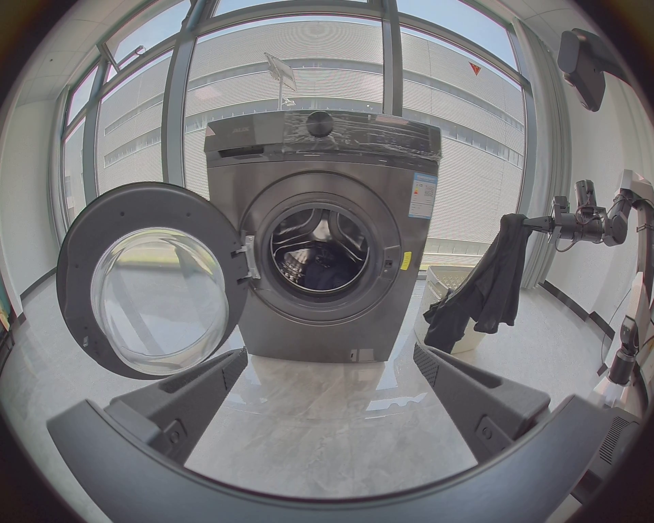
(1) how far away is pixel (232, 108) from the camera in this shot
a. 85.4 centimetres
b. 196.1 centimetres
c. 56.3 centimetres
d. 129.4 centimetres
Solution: a
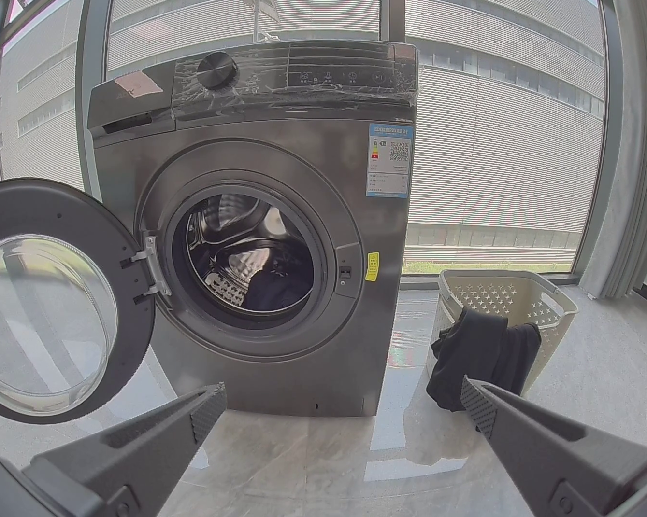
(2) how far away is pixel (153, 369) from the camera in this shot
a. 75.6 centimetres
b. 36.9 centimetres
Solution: a
